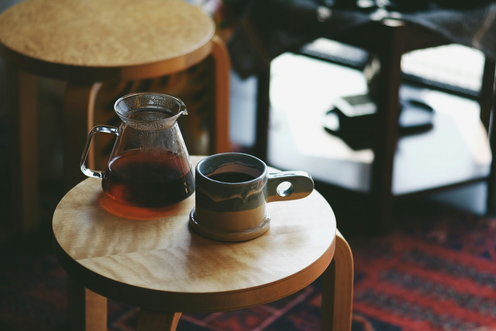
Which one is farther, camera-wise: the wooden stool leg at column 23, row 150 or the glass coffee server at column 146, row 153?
the wooden stool leg
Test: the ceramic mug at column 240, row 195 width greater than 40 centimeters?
nope
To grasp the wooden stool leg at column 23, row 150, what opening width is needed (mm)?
~54 millimeters
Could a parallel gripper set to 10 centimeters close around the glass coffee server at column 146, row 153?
nope
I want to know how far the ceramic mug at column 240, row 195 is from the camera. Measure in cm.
~106.7 centimeters
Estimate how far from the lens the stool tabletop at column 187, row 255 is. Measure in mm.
~1062 millimeters
